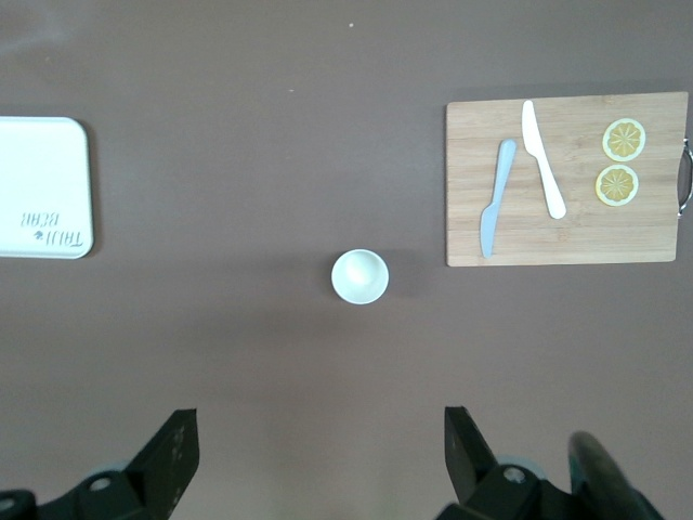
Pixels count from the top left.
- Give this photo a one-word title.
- Kitchenware
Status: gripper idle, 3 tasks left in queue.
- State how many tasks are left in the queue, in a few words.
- 3 tasks left
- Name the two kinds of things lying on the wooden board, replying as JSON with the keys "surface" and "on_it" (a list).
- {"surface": "wooden board", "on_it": ["knives", "lemon slices"]}
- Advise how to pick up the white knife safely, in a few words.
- Grip it by the handle.
- Tell me the distance from the camera to the table at (x=319, y=444). Roughly is fine.
- From where the picture was taken, the table at (x=319, y=444) is about 70cm away.
